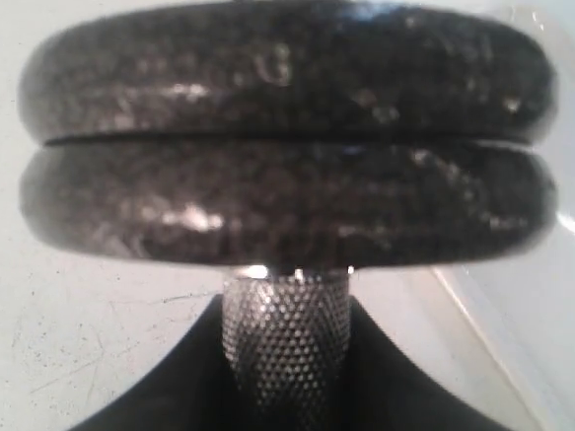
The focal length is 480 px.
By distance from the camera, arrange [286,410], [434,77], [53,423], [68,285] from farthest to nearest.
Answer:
[68,285], [53,423], [286,410], [434,77]

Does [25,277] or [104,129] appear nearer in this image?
[104,129]

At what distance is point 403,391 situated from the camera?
74mm

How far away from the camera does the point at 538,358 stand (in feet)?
0.746

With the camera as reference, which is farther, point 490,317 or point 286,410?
point 490,317

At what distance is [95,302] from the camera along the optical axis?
19.2 cm

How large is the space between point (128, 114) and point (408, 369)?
5.8 cm

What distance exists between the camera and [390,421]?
0.068m

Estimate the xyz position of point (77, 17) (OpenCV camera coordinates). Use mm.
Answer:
(-116, -109, 263)

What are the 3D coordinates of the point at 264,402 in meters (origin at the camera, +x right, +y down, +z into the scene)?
(-0.004, 0.032, 0.086)

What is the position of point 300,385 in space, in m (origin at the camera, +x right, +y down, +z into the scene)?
(0.002, 0.029, 0.085)

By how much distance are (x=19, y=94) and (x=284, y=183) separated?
0.220 metres

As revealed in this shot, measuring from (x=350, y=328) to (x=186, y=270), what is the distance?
0.406ft

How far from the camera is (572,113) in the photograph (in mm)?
300

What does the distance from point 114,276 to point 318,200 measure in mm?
157

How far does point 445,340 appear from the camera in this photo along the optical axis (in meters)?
0.219

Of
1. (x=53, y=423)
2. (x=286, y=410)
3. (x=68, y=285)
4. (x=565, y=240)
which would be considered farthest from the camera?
(x=565, y=240)

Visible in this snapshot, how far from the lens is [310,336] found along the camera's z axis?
0.084 meters

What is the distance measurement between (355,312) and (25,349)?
0.458 feet

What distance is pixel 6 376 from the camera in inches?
6.95

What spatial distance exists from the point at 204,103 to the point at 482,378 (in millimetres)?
202

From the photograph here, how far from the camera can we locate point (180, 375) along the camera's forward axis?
0.255ft

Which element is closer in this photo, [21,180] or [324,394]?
[324,394]
